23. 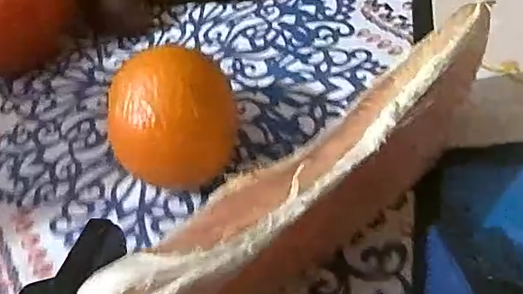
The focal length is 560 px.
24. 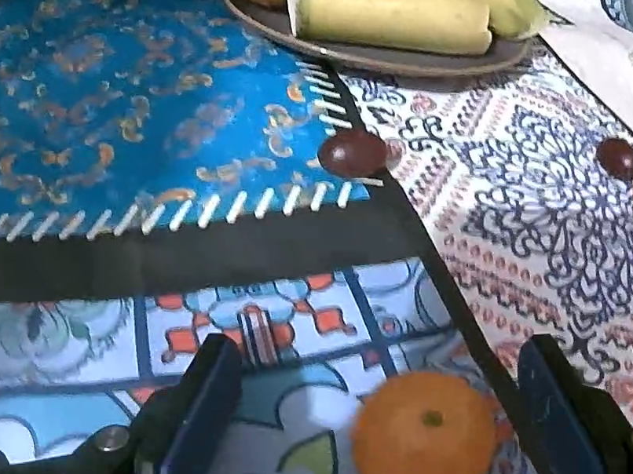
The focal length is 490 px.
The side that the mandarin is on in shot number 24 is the right.
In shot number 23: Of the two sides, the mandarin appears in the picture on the left.
